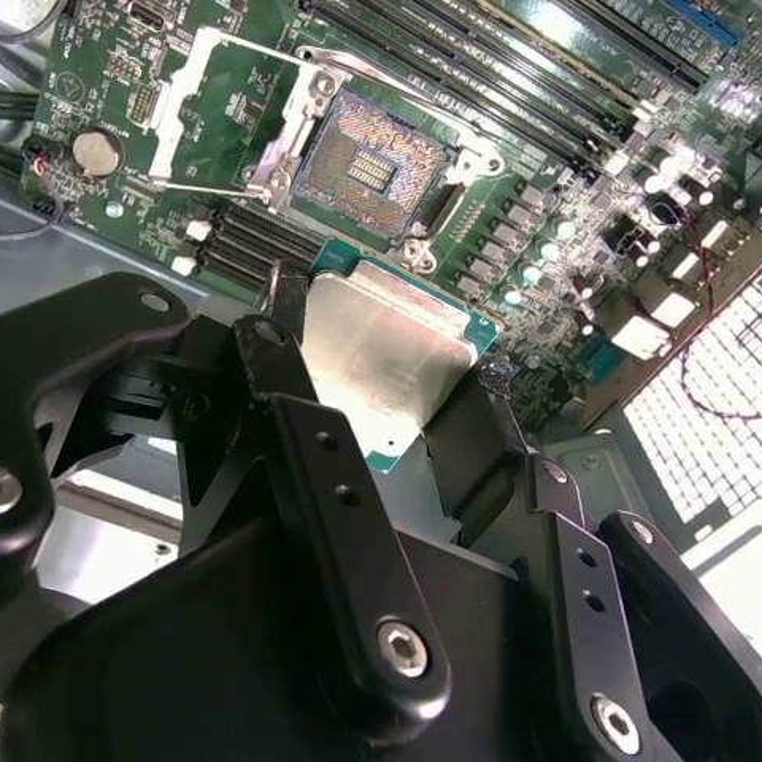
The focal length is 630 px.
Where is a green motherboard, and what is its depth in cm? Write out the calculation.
Position in the image: (473, 142)
Opposite edges: (32, 199), (734, 199)
Size in pixels = 734 - 32 = 702 px
Physical size ≈ 32.5 cm
Depth = focal length × physical size / size in pixels = 630 × 32.5 / 702 = 29.2 cm
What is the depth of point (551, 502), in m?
0.111
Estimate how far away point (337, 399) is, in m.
0.148
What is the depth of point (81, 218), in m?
0.303
